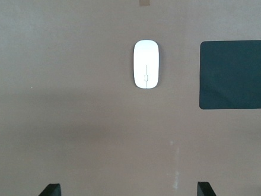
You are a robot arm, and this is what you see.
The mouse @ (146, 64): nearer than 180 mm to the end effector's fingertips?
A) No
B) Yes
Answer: A)
